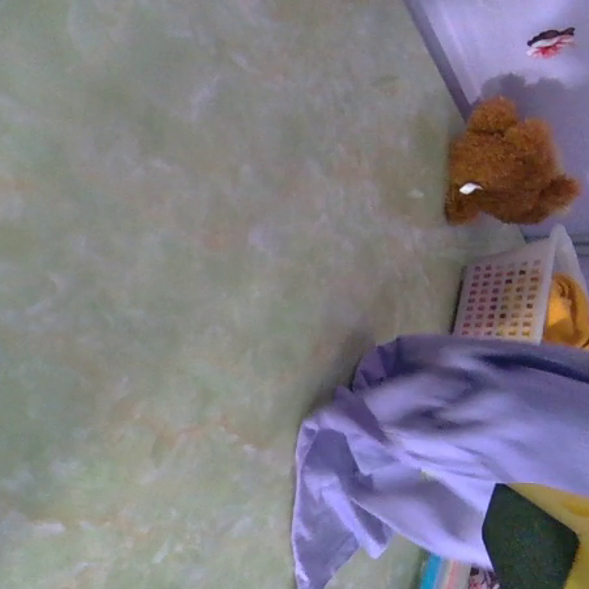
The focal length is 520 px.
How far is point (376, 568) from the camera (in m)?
0.524
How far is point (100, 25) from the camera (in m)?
0.262
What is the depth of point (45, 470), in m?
0.255
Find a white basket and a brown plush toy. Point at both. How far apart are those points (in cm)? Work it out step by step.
White basket: at (507, 287), depth ≈ 58.1 cm
Brown plush toy: at (507, 176), depth ≈ 54.4 cm
Gap across the image ≈ 11.8 cm
Depth gap = 58.1 − 54.4 = 3.7 cm
Total distance = √(gap across the image² + depth gap²) = √(11.8² + 3.7²) = 12.4 cm
